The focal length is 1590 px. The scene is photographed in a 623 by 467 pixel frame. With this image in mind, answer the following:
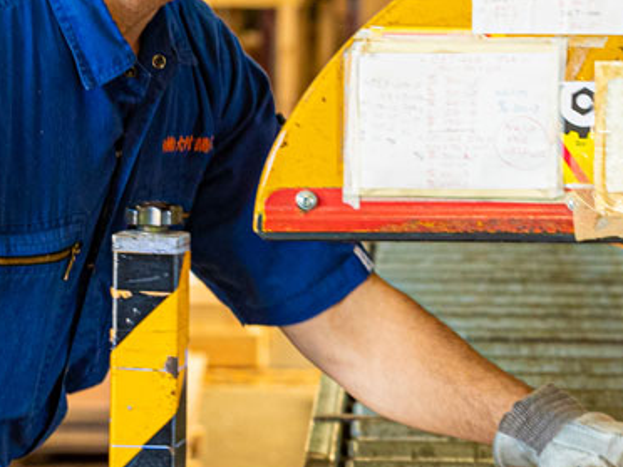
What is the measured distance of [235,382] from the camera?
4542 mm

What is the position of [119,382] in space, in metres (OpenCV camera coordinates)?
(-0.18, 0.14, 1.52)

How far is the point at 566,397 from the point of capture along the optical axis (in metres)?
1.89

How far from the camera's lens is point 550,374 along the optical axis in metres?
2.62

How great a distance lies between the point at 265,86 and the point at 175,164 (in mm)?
240

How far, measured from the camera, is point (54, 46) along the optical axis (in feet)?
5.36

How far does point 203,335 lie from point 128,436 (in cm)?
310

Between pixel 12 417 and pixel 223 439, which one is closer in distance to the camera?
pixel 12 417

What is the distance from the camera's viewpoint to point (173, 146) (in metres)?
1.84

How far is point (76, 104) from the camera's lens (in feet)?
5.46

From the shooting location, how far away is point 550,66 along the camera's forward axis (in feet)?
5.11

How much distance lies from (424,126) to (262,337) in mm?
3095

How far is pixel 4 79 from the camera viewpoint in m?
1.57

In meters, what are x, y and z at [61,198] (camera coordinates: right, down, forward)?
(-0.26, -0.04, 1.67)

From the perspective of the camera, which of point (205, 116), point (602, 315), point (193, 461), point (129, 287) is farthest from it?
point (193, 461)

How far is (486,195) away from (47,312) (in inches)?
19.0

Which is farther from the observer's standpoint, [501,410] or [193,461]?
[193,461]

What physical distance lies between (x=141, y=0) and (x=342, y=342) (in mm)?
532

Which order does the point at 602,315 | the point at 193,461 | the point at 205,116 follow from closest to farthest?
1. the point at 205,116
2. the point at 602,315
3. the point at 193,461

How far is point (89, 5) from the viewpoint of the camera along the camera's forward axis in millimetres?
1644

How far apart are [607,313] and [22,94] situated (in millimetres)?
1652

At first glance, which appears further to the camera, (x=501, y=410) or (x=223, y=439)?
(x=223, y=439)

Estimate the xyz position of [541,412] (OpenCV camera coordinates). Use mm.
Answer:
(258, 201, 1860)
